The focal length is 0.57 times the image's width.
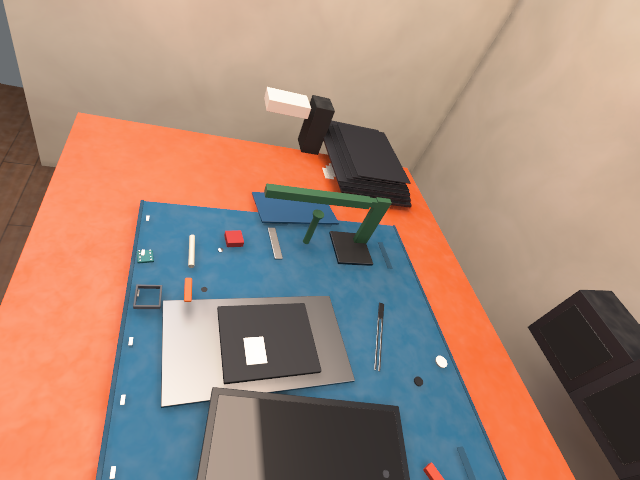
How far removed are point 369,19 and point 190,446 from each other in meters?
1.895

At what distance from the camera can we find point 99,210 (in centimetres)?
108.8

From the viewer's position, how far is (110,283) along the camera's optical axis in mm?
950

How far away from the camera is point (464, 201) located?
2.141 meters

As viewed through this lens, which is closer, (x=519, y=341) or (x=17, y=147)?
(x=519, y=341)

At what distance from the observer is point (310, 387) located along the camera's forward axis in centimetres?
91.5

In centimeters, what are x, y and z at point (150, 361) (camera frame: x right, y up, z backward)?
(-38.0, -27.2, -83.9)

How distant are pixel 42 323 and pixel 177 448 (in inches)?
16.37

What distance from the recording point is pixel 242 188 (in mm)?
1354

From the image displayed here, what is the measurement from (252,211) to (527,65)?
5.038ft

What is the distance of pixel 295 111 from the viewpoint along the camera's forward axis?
1481mm

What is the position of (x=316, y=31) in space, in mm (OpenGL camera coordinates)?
(-17, 1009, -1813)

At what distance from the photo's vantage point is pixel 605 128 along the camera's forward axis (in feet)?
4.788

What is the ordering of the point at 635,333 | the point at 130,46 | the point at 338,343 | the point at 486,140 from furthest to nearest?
the point at 486,140 → the point at 130,46 → the point at 635,333 → the point at 338,343

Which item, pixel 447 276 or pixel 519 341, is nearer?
pixel 447 276

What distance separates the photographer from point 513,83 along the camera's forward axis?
188.2 cm

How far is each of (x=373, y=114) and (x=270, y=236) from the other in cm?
134.7

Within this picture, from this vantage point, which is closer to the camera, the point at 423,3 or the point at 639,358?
the point at 639,358

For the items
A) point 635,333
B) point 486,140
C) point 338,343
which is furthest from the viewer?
point 486,140

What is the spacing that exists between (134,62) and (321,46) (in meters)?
0.896

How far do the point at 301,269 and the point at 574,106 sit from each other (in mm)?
1372

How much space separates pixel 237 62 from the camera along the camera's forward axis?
1851mm

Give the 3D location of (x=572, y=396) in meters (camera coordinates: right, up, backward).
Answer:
(0.802, -0.497, -1.190)
